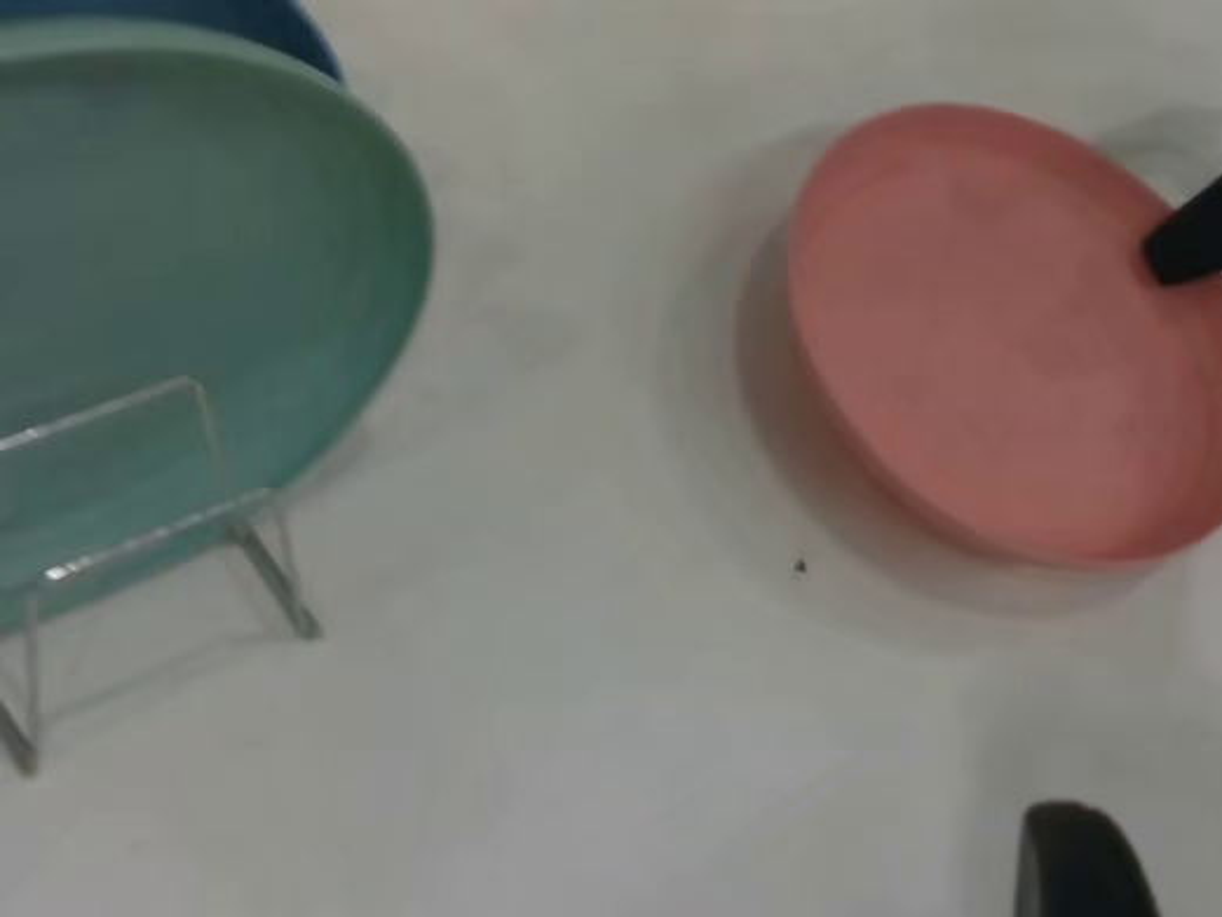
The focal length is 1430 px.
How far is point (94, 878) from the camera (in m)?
0.390
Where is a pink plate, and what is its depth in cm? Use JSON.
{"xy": [1066, 409], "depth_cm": 56.3}
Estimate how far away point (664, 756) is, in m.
0.458
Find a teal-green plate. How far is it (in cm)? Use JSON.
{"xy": [216, 223], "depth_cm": 34.4}
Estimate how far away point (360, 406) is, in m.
0.425
